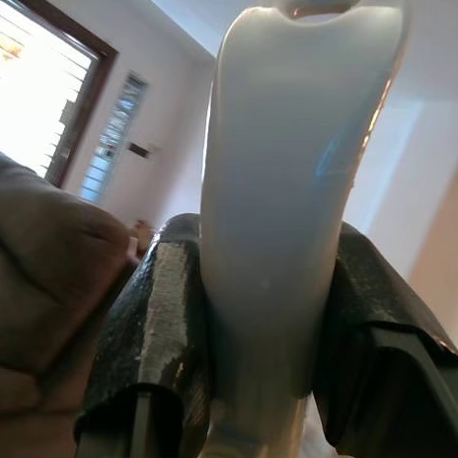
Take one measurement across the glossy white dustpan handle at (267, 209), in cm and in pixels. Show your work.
Physical span ≈ 2.1 cm
Endpoints: (203, 192), (338, 228)
Span in pixels = √((338 - 203)² + (228 - 192)²) = 140 px
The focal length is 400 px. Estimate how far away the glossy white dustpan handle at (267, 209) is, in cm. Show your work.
Depth = focal length · physical span / span in pixels = 400 · 2.1 / 140 = 6.0 cm
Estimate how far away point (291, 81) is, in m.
0.062
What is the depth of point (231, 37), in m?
0.066
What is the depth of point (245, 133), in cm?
6.2
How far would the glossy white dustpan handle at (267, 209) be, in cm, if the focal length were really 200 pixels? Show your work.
Depth = focal length · physical span / span in pixels = 200 · 2.1 / 140 = 3.0 cm
